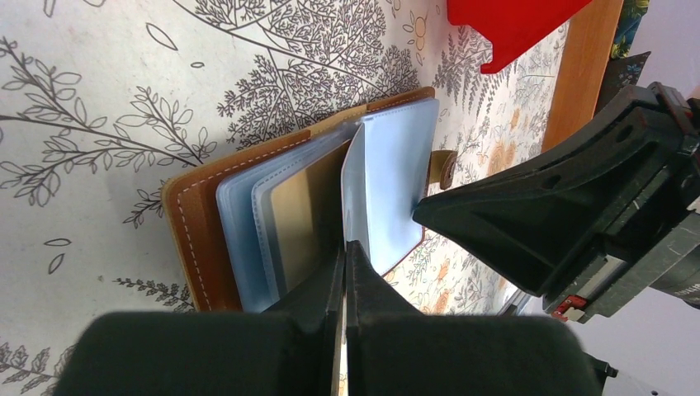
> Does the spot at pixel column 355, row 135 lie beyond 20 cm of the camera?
No.
